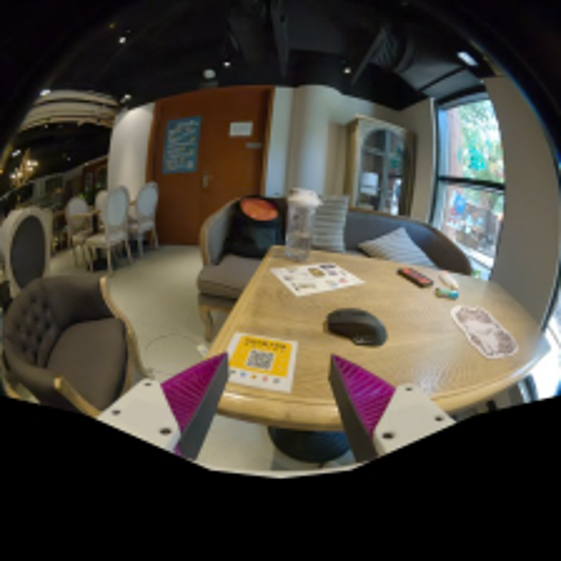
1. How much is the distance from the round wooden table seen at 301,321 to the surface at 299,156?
Around 2.5 m.
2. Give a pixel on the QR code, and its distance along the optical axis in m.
261,359, 0.3 m
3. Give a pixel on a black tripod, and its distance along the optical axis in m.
This photo doesn't show any black tripod.
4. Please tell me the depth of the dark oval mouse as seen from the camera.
I'd say 0.4 m.
